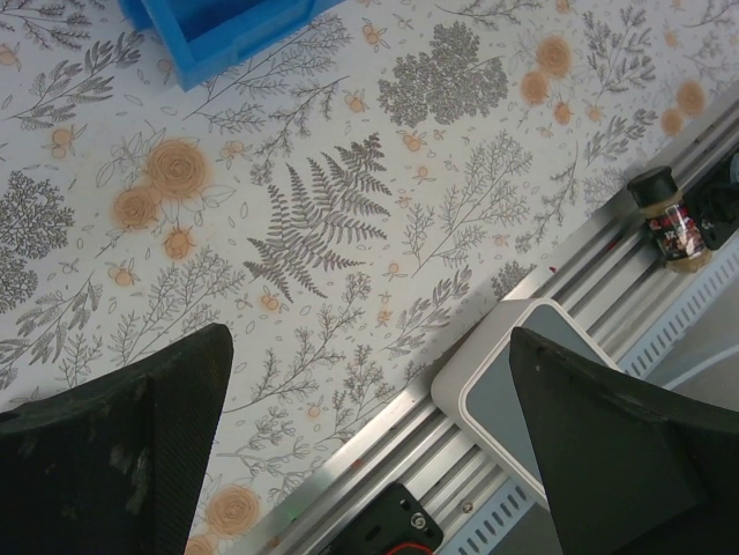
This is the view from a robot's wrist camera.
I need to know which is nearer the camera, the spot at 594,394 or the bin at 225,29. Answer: the spot at 594,394
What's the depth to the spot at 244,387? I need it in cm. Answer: 35.4 centimetres
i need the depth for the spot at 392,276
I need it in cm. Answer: 38.9 centimetres
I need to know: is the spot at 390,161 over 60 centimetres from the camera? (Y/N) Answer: N
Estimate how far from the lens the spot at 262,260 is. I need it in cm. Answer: 35.8 centimetres
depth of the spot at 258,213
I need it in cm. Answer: 35.7 centimetres
